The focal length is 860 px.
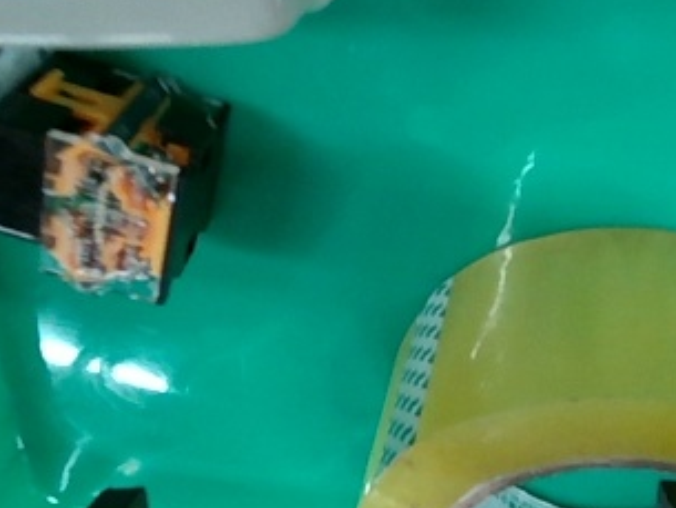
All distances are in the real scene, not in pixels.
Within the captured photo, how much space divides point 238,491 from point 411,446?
0.108 m

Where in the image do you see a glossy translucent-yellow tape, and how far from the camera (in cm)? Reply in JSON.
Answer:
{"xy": [632, 486], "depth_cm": 21.8}

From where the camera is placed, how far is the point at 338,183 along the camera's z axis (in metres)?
0.182

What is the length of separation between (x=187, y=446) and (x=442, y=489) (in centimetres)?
10.5

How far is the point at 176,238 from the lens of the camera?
0.170 m

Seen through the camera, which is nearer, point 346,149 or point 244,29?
point 244,29

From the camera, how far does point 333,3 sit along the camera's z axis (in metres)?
0.157

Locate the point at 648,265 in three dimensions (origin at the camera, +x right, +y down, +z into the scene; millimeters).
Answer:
(61, 2, 163)

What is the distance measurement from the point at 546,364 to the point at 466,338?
20 mm

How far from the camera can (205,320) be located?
21.5 centimetres

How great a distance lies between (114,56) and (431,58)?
2.50 inches

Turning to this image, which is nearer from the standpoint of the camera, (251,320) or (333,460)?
(251,320)

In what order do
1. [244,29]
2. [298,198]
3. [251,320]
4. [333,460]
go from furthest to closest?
1. [333,460]
2. [251,320]
3. [298,198]
4. [244,29]

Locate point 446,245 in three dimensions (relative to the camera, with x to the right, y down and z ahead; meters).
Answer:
(0.024, -0.002, 0.185)

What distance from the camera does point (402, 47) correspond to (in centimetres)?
15.9

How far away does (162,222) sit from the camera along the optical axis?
0.165 m

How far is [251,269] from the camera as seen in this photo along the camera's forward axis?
0.662 ft

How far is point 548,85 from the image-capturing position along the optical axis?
0.157 m
